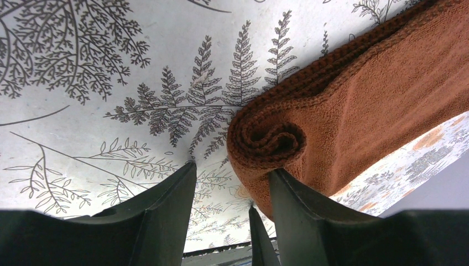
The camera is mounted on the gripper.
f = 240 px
The gripper must shift which way to line up with the rust-brown towel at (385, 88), left or right?
Looks like right.
If the gripper moves 60 millimetres in the direction it points, is it still short of the rust-brown towel, or not? Reply YES or NO.
NO.
